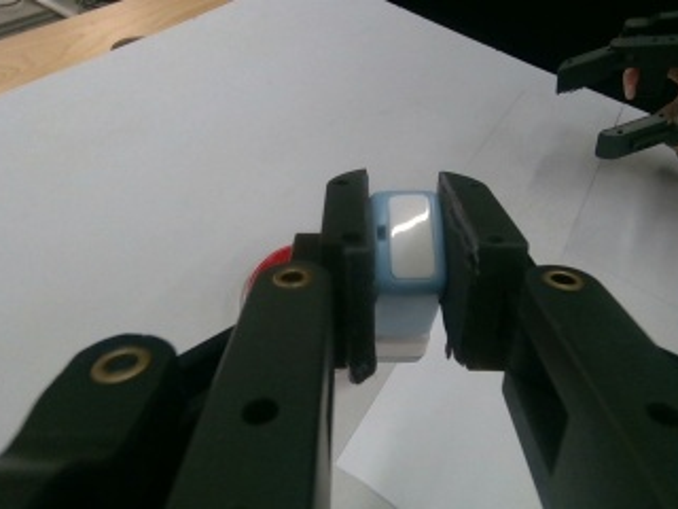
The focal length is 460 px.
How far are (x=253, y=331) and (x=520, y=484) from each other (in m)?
0.196

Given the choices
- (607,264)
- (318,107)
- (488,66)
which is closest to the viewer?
(607,264)

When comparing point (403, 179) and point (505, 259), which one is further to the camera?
point (403, 179)

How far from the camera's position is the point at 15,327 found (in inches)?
8.99

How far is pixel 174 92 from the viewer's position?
36.9 cm

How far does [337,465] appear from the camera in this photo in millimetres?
205

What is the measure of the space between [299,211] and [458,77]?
256mm

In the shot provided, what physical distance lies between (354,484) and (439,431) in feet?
0.158

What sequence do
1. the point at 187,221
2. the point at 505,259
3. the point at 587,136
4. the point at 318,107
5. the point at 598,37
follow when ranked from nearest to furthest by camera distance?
the point at 505,259
the point at 187,221
the point at 318,107
the point at 587,136
the point at 598,37

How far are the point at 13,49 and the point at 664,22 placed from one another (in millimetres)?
521

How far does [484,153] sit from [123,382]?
360 mm

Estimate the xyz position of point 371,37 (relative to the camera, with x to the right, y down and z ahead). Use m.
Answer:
(0.035, -0.230, 0.482)

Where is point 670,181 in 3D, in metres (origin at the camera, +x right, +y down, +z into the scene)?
(0.295, -0.065, 0.386)

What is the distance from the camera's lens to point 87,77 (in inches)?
14.42

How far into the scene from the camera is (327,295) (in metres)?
0.076

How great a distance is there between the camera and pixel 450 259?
0.098 meters

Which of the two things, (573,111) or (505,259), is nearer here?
(505,259)

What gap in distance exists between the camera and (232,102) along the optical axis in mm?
370

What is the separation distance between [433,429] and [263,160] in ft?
0.696

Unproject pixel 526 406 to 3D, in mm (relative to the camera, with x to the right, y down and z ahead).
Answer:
(33, 26, 77)

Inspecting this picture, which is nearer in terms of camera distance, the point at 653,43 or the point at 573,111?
the point at 653,43

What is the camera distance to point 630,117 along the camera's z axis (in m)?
0.447

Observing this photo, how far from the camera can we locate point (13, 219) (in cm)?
26.9
